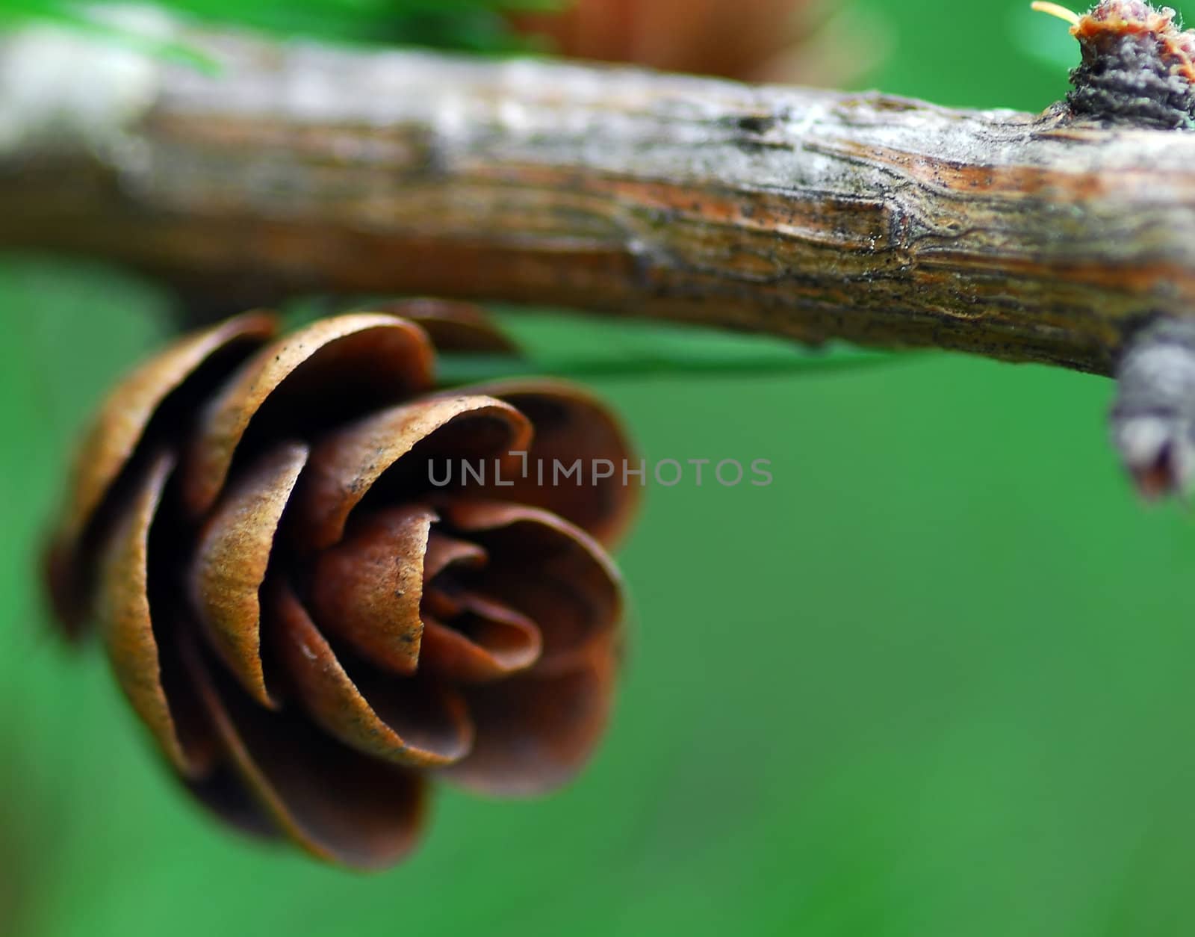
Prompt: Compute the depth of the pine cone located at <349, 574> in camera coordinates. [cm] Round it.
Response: Roughly 5 centimetres.

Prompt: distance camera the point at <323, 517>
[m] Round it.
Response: Depth: 0.05 metres.

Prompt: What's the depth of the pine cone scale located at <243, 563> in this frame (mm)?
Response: Maybe 44 millimetres.

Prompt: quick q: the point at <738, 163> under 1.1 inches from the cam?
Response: nope

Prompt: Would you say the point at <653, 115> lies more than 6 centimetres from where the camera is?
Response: nope

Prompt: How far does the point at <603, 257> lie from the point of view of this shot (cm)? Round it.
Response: 5 centimetres, roughly.

